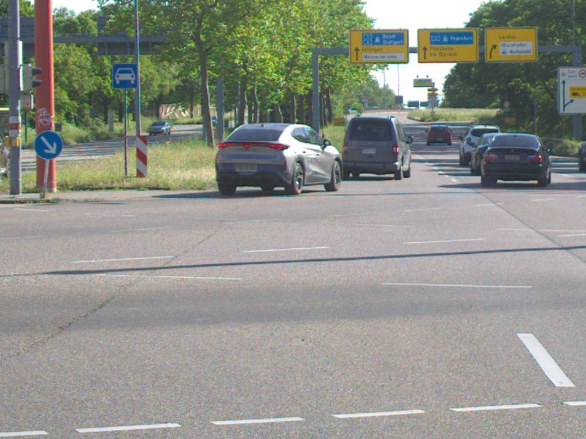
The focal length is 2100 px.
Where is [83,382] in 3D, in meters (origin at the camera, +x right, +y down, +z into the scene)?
(-1.27, 0.98, 12.78)

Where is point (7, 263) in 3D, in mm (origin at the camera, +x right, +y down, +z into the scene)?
(-3133, 485, 23154)

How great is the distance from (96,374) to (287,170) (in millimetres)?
32487

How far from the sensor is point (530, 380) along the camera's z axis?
1295 centimetres

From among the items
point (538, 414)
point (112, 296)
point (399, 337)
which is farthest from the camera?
point (112, 296)

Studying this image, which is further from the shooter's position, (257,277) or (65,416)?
(257,277)

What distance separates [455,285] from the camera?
65.8ft

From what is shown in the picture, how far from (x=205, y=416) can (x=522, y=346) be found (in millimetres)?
4032

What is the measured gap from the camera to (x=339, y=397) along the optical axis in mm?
12160

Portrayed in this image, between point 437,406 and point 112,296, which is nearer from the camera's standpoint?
point 437,406

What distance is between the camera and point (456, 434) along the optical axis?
1077cm

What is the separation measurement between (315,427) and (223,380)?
1983mm

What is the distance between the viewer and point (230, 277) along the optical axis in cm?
2111

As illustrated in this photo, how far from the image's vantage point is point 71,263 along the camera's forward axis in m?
23.5

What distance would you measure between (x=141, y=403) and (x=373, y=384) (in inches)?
62.7

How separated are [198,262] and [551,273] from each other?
4.18 metres

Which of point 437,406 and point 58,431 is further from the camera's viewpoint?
point 437,406

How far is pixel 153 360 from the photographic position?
45.5ft

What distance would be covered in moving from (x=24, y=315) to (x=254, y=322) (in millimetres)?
1942

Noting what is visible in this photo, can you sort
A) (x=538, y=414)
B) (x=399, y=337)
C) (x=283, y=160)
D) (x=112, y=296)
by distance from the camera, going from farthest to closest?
(x=283, y=160), (x=112, y=296), (x=399, y=337), (x=538, y=414)

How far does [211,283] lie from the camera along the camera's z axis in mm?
20351

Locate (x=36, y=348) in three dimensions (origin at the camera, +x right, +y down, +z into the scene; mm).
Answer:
(-1783, 891, 14693)

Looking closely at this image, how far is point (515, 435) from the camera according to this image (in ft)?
35.4
